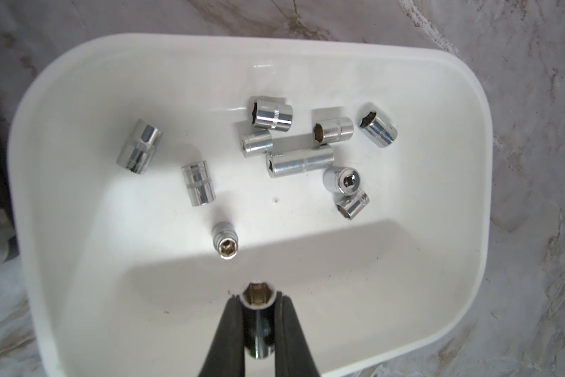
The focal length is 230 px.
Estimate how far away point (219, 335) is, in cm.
7.3
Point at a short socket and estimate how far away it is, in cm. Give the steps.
Pixel: (271, 114)
Endpoints: (252, 111), (292, 119)
Size in pixels = sqrt((292 - 252)^2 + (119 - 111)^2) = 41 px
Real size ≈ 2.7 cm
Distance = focal length * real size / size in pixels = 230 * 2.7 / 41 = 15.1 cm
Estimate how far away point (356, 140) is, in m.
0.185
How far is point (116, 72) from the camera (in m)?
0.091
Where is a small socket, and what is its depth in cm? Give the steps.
Pixel: (331, 130)
Endpoints: (313, 133), (353, 127)
Size in pixels = sqrt((353 - 313)^2 + (133 - 127)^2) = 40 px
Real size ≈ 3.0 cm
Distance = focal length * real size / size in pixels = 230 * 3.0 / 40 = 17.2 cm
